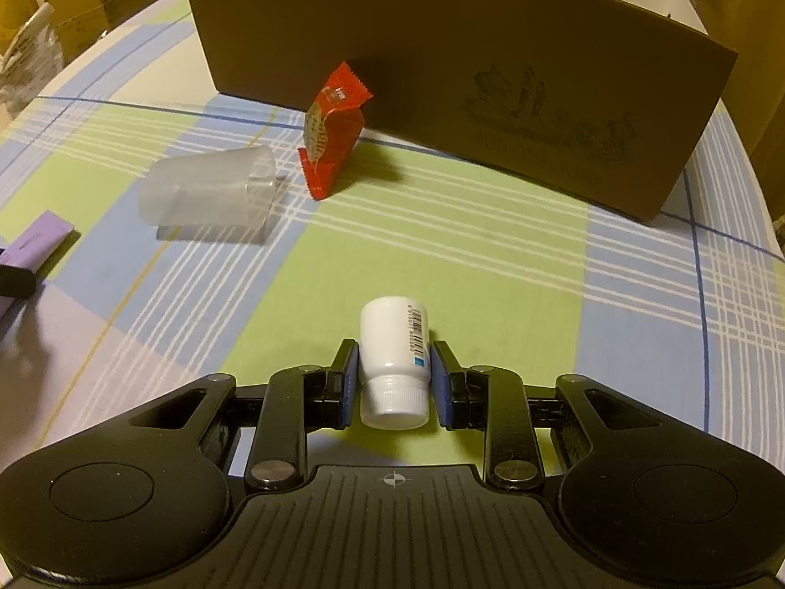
(1) Leaving out the nearer of the white bottle at (396, 372) and the snack pack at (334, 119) to the camera, is the white bottle at (396, 372) the one left?
Solution: no
(2) If the camera rolled a half turn around its lens axis, which side of the image would the box at (553, 54) be on, left or right?
Solution: left
(3) In a re-render with exponential distance fog, which would show stronger contrast, the snack pack or the white bottle at (396, 372)?
Solution: the white bottle
